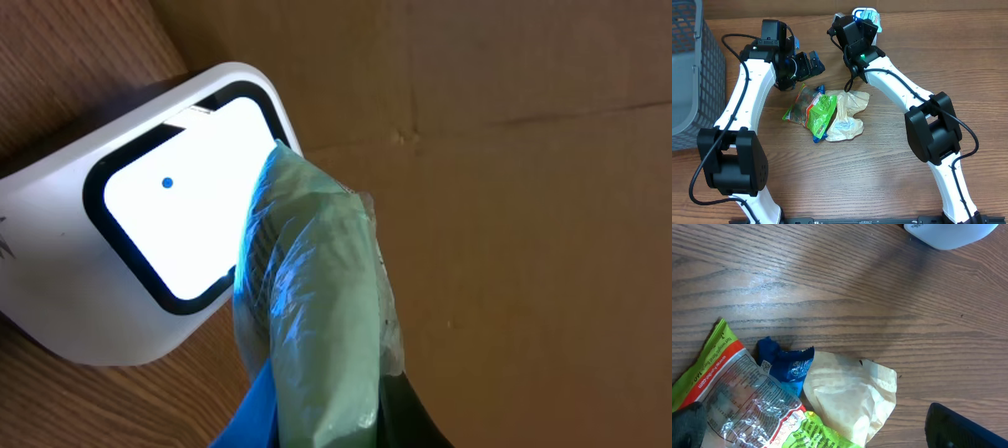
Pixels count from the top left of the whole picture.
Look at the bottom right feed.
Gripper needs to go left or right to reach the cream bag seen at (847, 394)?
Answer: right
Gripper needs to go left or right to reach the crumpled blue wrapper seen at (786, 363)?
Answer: left
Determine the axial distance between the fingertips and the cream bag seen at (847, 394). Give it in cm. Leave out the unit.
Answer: 9.0
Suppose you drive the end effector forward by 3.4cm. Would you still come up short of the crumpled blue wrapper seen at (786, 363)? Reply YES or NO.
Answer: YES.
